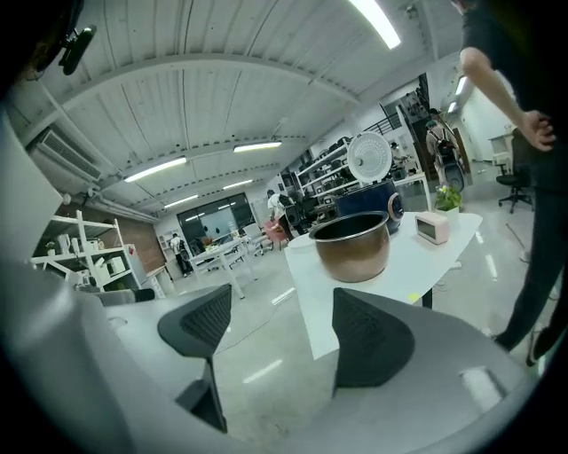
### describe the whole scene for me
It's a large bright indoor workspace with a white ribbed ceiling, long strip lights and a shiny pale floor. A white table near the gripper holds a brown metallic pot, a dark blue appliance with a round white perforated piece above it, a small pink box-shaped item and a plant. Someone in dark clothes stands at the right, with more people, shelves and desks further back.

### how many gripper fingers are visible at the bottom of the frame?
Two gripper fingers.

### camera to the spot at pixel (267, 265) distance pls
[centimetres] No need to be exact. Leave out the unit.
268

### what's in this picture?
A wrist camera view of a gripper facing a white table with a brown metallic pot on it, in a busy workshop-style room.

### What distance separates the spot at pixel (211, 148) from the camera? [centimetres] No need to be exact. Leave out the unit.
248

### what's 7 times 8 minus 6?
7 times 8 minus 6 is 50.

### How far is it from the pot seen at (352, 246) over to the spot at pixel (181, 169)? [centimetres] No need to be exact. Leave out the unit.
396

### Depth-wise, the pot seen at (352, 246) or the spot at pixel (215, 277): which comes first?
pot seen at (352, 246)

